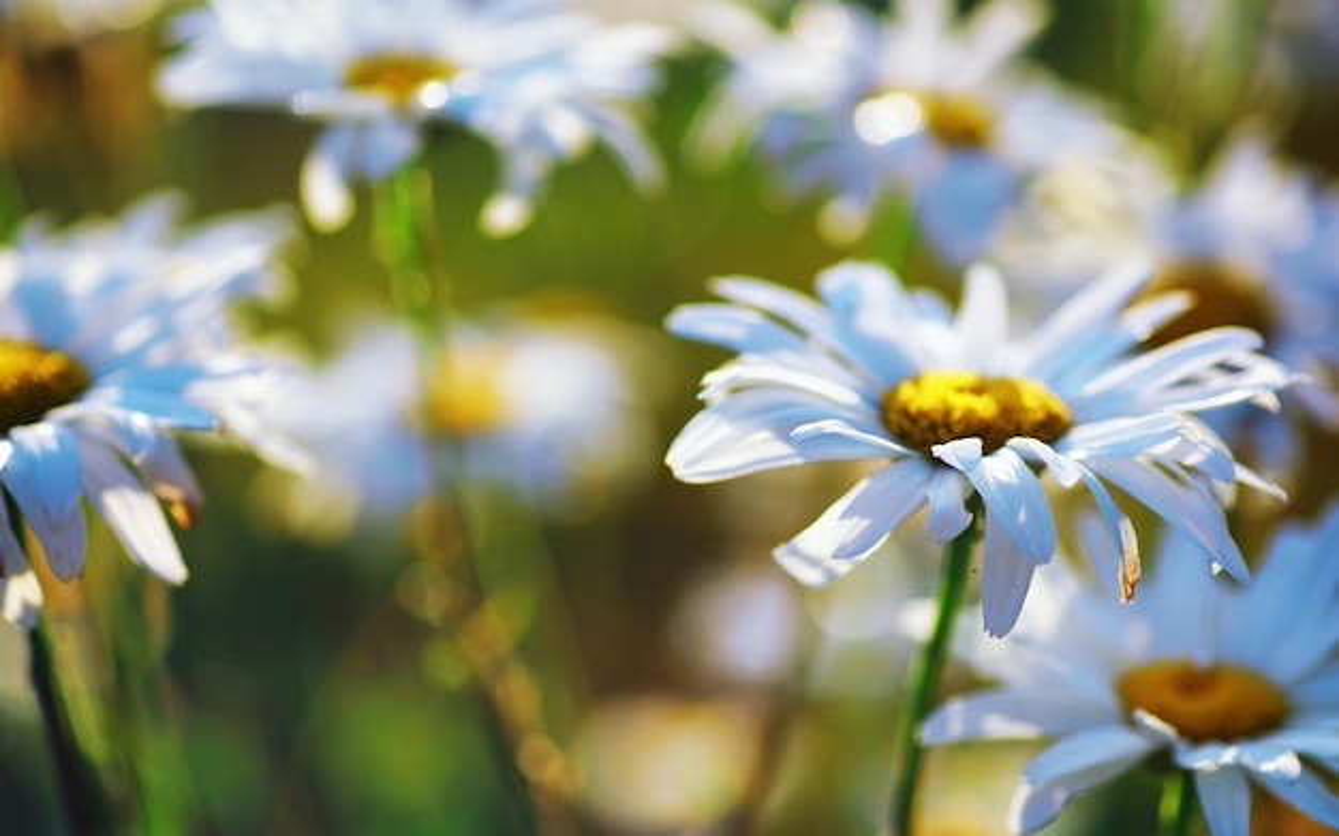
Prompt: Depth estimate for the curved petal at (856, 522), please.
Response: Maybe 25.5 centimetres.

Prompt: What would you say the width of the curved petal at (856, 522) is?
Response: The curved petal at (856, 522): about 0.6 centimetres.

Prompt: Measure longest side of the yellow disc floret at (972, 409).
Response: 2.0 centimetres or so.

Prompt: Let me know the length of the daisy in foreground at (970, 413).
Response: 6.2 centimetres end to end.

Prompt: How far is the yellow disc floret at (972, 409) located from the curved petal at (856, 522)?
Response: My estimate is 2.4 centimetres.

